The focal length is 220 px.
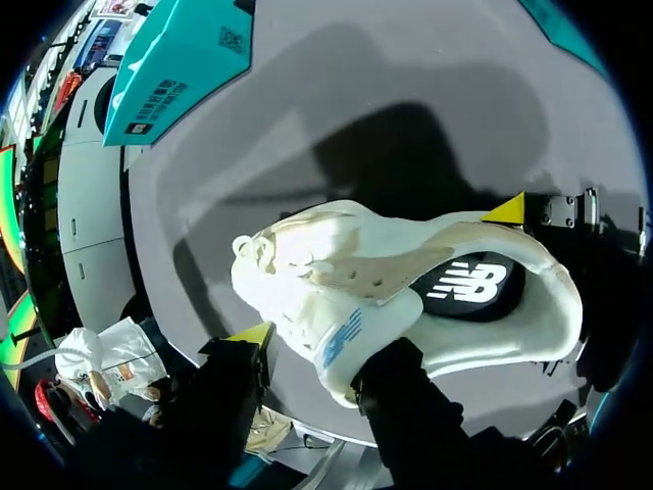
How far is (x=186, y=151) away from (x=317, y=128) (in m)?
0.26

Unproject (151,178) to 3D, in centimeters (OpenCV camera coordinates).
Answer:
(-40.7, -16.1, 38.9)

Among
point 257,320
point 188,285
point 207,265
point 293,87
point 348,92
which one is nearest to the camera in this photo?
point 348,92

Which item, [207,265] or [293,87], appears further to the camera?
[207,265]

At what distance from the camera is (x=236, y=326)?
32.6cm

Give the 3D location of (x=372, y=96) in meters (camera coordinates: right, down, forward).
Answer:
(0.049, -0.135, 0.160)

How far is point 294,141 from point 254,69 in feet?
0.45

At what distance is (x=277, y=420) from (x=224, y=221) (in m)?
1.61

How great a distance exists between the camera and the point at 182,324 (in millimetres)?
460

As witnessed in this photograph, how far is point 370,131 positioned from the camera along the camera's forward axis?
17.0cm

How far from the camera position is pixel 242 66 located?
0.20 m

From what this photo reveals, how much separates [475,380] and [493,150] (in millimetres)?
244

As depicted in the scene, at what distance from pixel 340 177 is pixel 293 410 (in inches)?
16.47

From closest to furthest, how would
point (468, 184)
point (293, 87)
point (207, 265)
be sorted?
point (468, 184) → point (293, 87) → point (207, 265)

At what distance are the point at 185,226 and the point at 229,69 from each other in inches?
10.70

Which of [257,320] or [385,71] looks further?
[257,320]

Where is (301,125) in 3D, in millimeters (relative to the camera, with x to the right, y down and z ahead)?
(-18, -122, 198)

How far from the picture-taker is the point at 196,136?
0.913 ft

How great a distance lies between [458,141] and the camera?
13.7 centimetres

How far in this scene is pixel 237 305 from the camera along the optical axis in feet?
1.01

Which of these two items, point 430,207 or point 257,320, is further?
point 257,320

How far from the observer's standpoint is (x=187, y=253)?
35.2cm

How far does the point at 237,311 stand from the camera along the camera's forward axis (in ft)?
1.03
